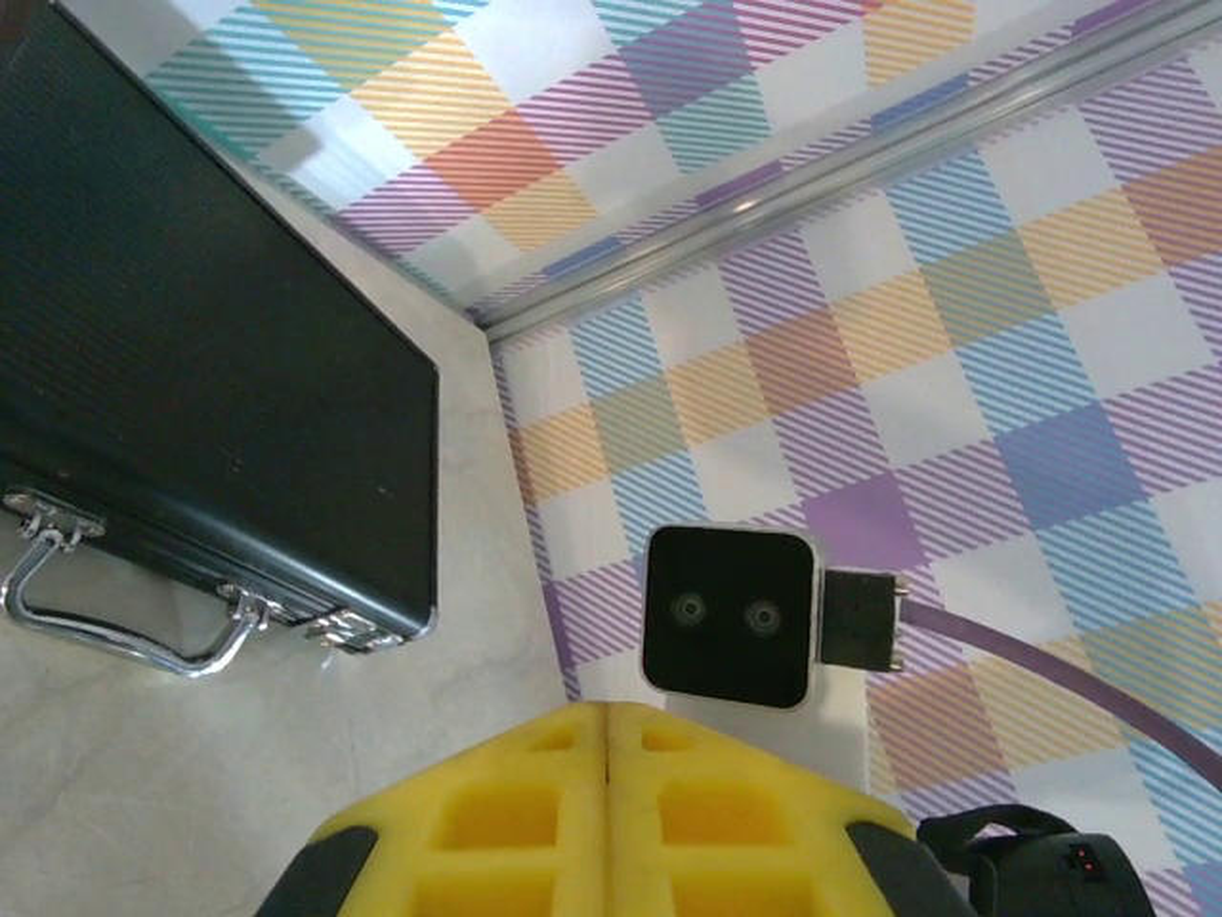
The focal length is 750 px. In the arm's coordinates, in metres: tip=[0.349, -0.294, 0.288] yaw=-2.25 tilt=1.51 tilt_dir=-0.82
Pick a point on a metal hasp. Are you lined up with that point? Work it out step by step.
Metal hasp: pixel (58, 526)
Where the gripper would land if lowered straight down: left of the picture
Offset right in the picture ≈ -0.002 m
Offset up in the picture ≈ 0.160 m
Picture right, in the arm's axes = (cos(yaw), sin(yaw)) = (cos(-2.25), sin(-2.25)) = (-0.628, -0.778)
Picture up, in the arm's axes = (-sin(yaw), cos(yaw)) = (0.778, -0.628)
Move = offset right × picture right + offset up × picture up = -0.002 × (-0.628, -0.778) + 0.160 × (0.778, -0.628) = (0.126, -0.099) m
Target = tip + move = (0.349, -0.294) + (0.126, -0.099) = (0.475, -0.393) m
Distance to move = √(0.126² + (-0.099)²) = 0.160 m
Lined up (within 0.02 m)? 0.160 ≥ 0.02, so no
